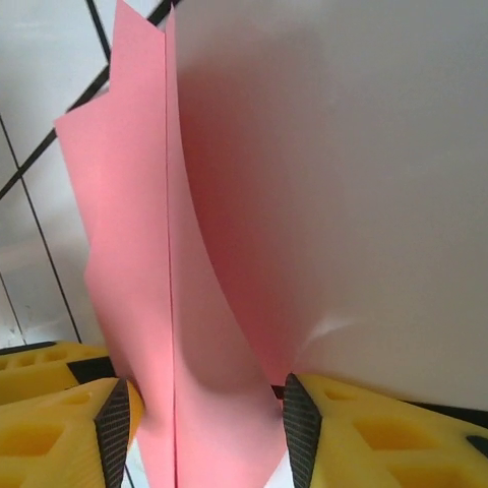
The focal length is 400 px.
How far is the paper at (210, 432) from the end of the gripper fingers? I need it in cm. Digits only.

3.3

